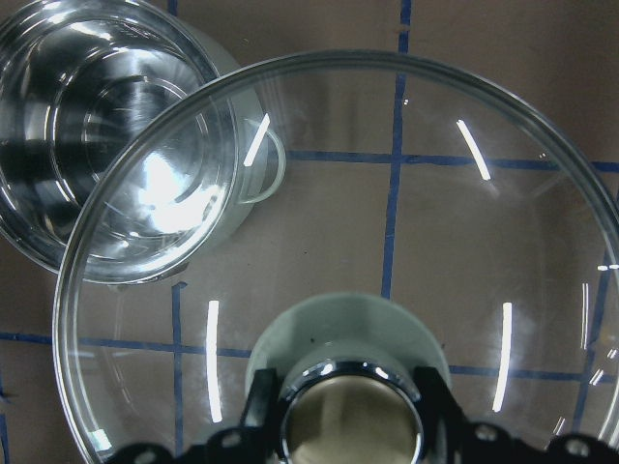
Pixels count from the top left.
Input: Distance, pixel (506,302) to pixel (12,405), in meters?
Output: Around 0.631m.
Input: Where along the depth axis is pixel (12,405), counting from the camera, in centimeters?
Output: Around 58.3cm.
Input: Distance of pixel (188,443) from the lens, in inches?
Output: Around 22.6in.
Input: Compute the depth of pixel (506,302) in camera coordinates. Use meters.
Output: Around 0.503m.
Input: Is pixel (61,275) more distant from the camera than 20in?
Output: No.
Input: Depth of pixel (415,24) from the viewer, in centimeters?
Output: Around 45.8cm.
